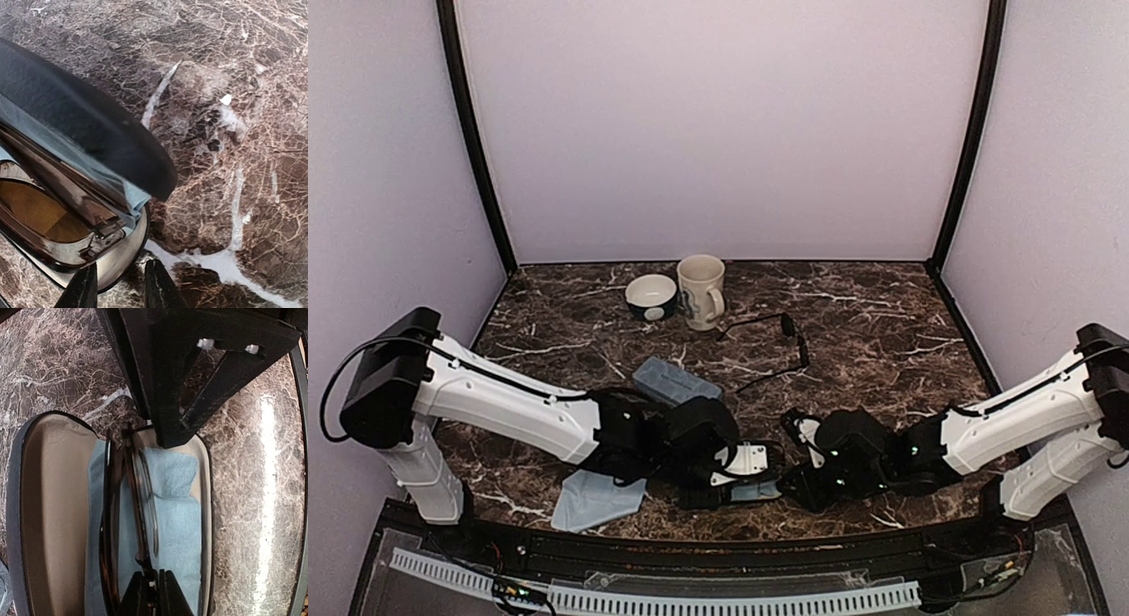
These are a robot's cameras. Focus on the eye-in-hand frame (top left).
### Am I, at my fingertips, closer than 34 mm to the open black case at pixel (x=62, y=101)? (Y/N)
N

